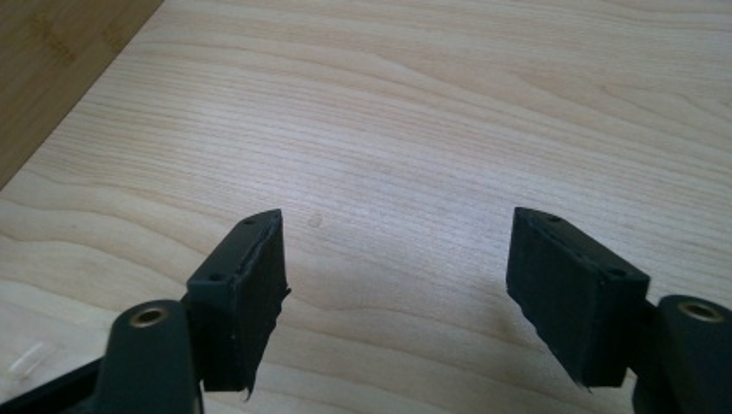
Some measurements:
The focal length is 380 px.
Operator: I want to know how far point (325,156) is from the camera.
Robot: approximately 149 mm
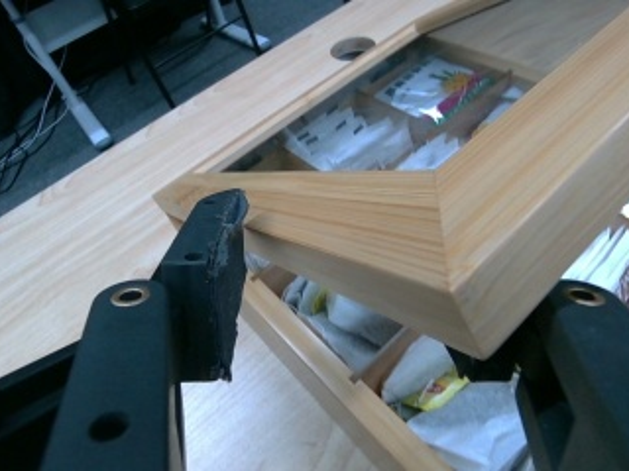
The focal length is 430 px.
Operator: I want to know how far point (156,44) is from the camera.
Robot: approximately 2059 mm
